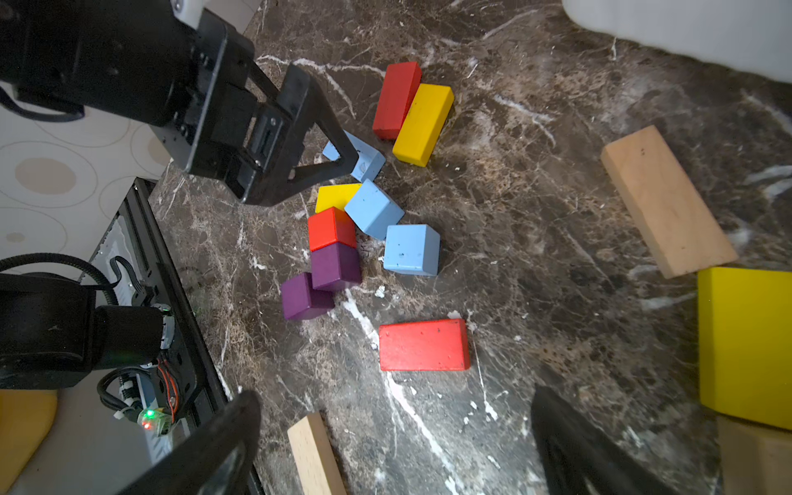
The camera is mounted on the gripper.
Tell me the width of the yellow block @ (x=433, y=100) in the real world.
3.1 centimeters.
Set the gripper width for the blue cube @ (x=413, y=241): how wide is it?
3.8 centimeters.
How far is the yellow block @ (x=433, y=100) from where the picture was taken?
22.2 centimeters.
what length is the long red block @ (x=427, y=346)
6.2 centimeters.
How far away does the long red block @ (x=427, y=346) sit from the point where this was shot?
18.4 centimeters.
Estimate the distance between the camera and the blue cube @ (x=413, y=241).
18.7 centimeters.
